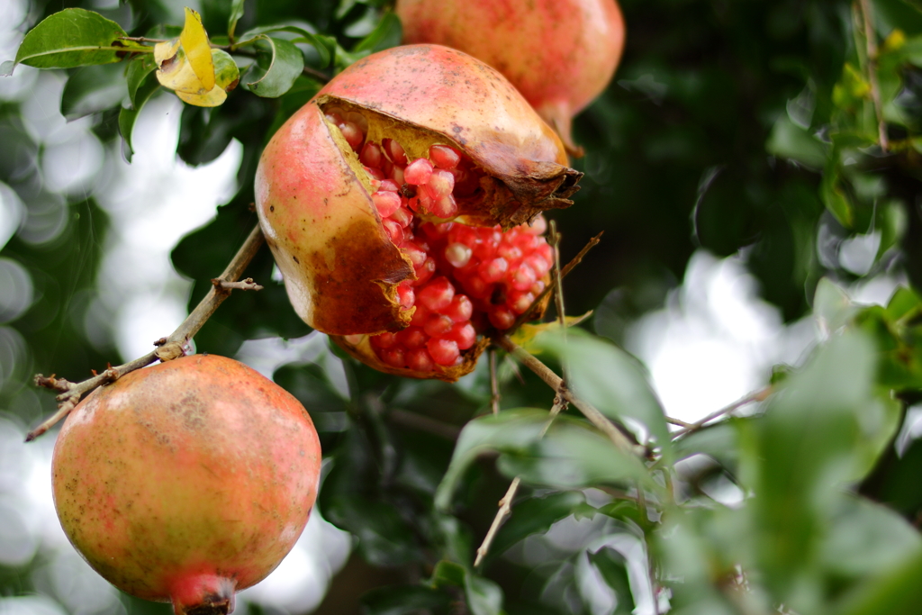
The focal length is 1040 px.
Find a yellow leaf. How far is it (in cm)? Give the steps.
Pixel: (541, 328)
Opposite edges: (511, 339), (591, 312)
Size in the image = √((591 - 511)² + (339 - 312)²) = 84 px
True size ≈ 2.8 cm
Distance from the camera = focal length · true size / size in the image = 1040 · 2.8 / 84 = 34.7 cm
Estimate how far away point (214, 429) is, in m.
0.27
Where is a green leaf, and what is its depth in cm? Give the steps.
Pixel: (809, 456)
Opposite edges: (773, 597), (851, 331)
Size in the image = √((851 - 773)² + (597 - 331)²) = 277 px
True size ≈ 5.2 cm
Distance from the camera = focal length · true size / size in the image = 1040 · 5.2 / 277 = 19.5 cm
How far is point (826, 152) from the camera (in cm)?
41.1
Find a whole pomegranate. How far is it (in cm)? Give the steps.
Pixel: (413, 208)
Opposite edges: (391, 372), (435, 45)
Size in the image = √((435 - 391)² + (372 - 45)²) = 330 px
True size ≈ 9.6 cm
Distance from the camera = focal length · true size / size in the image = 1040 · 9.6 / 330 = 30.3 cm
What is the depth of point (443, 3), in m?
0.35
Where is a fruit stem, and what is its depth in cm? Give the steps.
Pixel: (157, 354)
Opposite edges: (26, 437), (264, 241)
Size in the image = √((264 - 26)² + (437 - 241)²) = 308 px
True size ≈ 8.8 cm
Distance from the camera = focal length · true size / size in the image = 1040 · 8.8 / 308 = 29.7 cm
